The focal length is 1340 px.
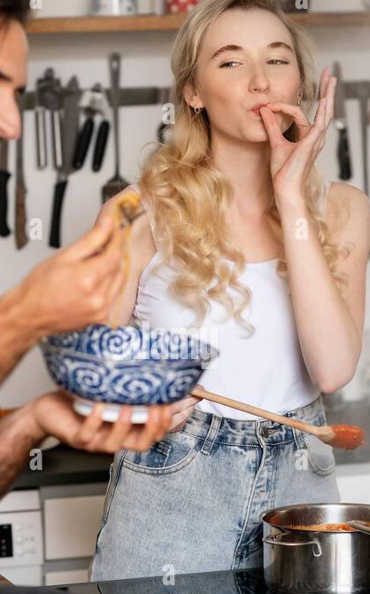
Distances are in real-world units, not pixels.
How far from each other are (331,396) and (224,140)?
117 cm

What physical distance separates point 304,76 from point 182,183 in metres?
0.25

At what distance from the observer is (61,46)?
3.08 metres

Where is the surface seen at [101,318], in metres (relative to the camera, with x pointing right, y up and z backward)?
(-0.07, -0.02, -1.15)

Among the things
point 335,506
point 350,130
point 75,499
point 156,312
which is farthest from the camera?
point 350,130

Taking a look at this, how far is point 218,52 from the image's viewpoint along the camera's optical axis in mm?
2021

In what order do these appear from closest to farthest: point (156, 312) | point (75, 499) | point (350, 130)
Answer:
point (156, 312), point (75, 499), point (350, 130)

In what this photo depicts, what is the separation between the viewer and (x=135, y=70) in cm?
312

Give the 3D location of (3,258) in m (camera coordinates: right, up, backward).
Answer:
(-0.42, 0.09, -3.08)

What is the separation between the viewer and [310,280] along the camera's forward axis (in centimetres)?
190

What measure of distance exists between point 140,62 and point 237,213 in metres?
1.14

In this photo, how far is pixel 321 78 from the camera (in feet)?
6.84

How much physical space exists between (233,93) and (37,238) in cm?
117

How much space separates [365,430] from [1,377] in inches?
76.1

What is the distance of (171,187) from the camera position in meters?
2.03

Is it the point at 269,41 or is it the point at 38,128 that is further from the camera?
the point at 38,128

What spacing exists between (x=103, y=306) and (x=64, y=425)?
23cm

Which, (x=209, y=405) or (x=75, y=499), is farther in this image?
(x=75, y=499)

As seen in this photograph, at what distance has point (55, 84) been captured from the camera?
10.0 ft

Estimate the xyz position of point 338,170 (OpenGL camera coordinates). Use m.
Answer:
(0.36, 0.29, -3.16)

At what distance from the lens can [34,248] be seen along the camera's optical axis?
3087 mm

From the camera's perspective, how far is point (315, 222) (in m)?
1.99
